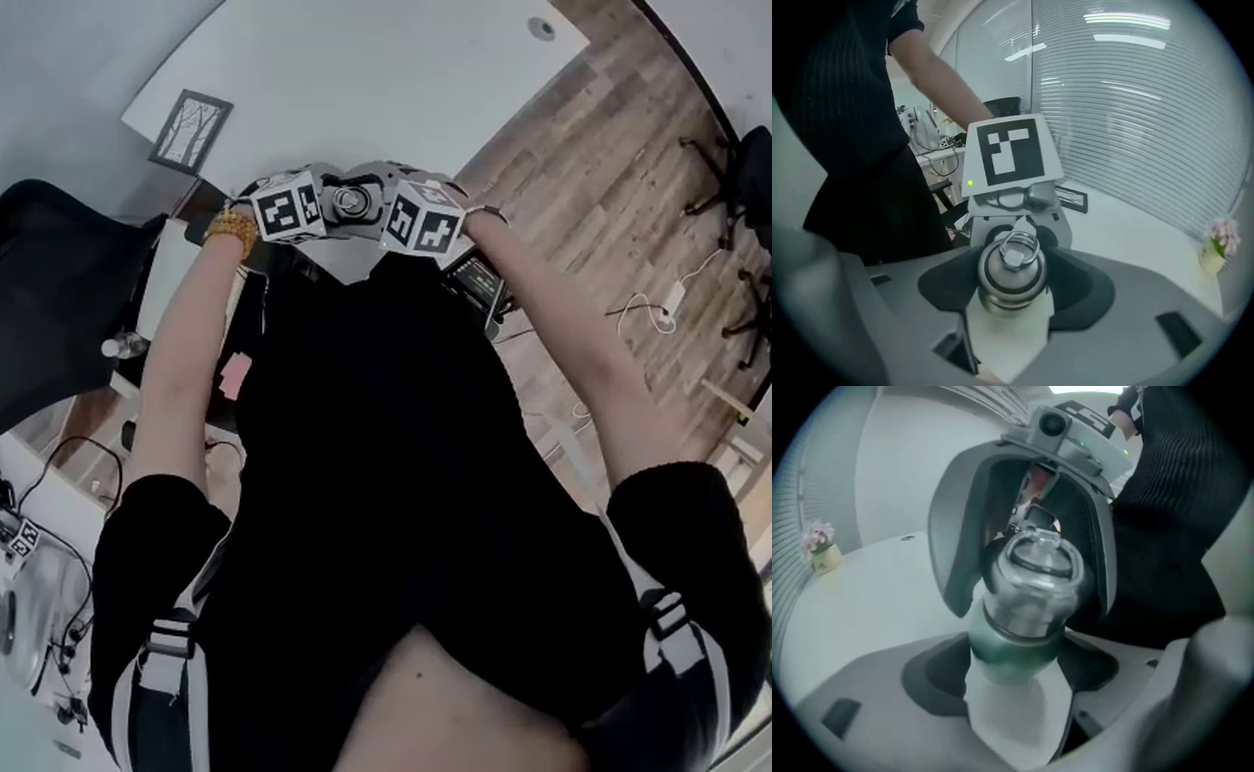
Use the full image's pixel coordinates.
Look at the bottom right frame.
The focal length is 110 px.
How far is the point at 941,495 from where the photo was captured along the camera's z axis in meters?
0.047

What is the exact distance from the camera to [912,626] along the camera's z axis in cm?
13.3

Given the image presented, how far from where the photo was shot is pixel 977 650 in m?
0.058

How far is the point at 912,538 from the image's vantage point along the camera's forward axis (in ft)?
1.251

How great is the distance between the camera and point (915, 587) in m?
0.195

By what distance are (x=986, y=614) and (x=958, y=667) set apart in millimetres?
37

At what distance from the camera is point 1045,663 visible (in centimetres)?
6.6

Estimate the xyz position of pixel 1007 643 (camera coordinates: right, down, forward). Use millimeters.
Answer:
(-3, 30, 48)

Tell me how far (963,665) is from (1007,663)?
28 mm

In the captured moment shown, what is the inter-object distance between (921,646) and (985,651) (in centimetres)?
3.1

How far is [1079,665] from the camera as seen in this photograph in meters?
0.044

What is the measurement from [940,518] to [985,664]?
0.275ft

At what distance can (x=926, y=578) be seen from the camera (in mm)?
226

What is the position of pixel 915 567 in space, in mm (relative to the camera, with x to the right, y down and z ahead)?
(-259, -29, 244)
